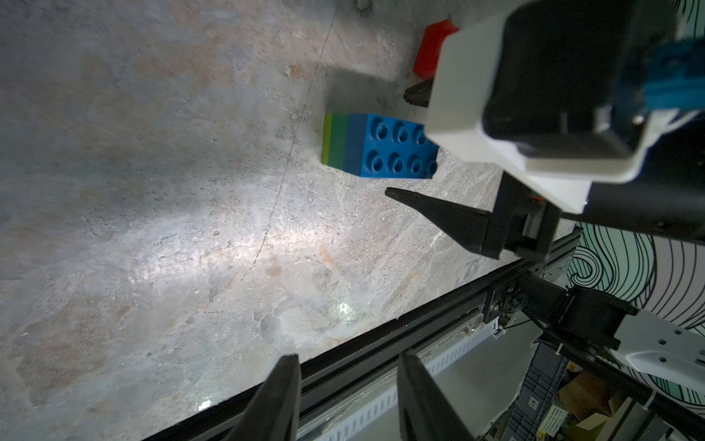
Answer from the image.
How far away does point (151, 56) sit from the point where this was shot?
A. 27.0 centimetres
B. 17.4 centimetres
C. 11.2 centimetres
C
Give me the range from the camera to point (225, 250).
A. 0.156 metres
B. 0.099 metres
A
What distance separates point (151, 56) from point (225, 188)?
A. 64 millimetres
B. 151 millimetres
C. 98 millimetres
A
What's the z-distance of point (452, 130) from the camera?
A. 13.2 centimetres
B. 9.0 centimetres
B
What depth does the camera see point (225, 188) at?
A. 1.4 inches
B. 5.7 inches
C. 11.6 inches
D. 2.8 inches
B
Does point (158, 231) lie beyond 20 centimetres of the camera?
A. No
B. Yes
A
